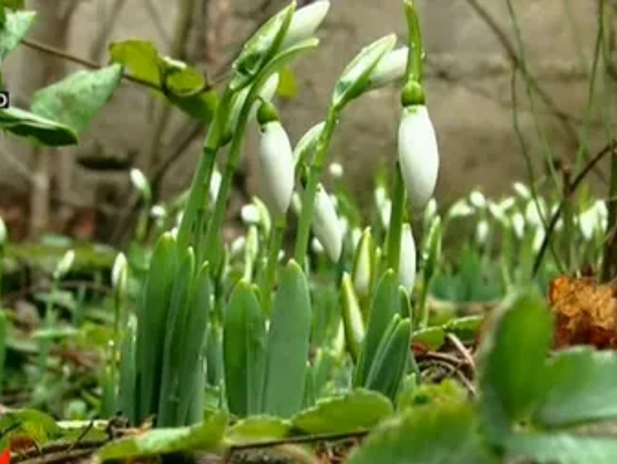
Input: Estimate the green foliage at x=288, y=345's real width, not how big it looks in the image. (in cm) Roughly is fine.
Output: 1 cm.
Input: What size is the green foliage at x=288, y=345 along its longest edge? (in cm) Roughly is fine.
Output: 3 cm.
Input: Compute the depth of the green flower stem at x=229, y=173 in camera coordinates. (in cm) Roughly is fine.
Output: 53 cm.
